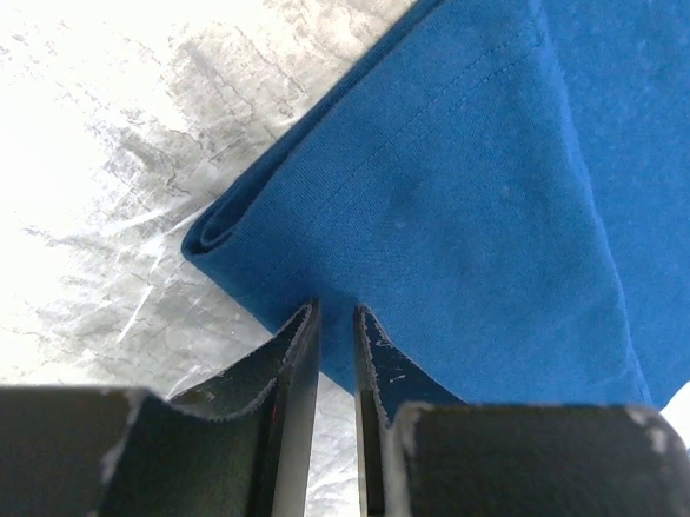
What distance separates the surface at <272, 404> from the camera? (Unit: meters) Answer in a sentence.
Along the camera's viewing axis, the surface at <272, 404> is 0.074m out.
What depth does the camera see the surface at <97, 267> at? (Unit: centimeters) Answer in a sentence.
Measured from the camera, the surface at <97, 267> is 12.8cm away.
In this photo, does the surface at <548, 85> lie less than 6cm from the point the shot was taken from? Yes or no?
no
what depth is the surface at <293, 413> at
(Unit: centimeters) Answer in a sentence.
The surface at <293, 413> sits 8.9cm from the camera.
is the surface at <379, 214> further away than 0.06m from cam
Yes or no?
yes
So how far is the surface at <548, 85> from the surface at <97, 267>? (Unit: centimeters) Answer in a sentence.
The actual distance between the surface at <548, 85> and the surface at <97, 267> is close to 14.3cm.
